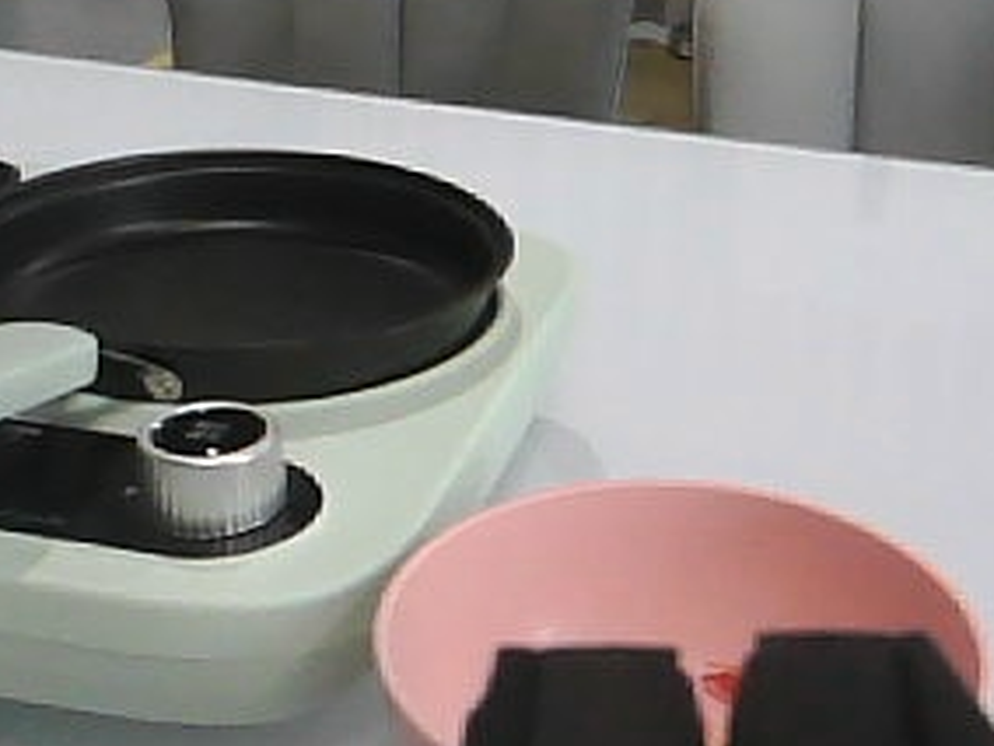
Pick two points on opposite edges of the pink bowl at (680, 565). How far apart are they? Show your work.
Actual size ≈ 13.1 cm
Opposite edges: (374, 636), (961, 599)
Apparent size = √((961 - 374)² + (636 - 599)²) = 588 px
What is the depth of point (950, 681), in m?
0.106
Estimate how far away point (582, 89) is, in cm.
174.2
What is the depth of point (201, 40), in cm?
170.6
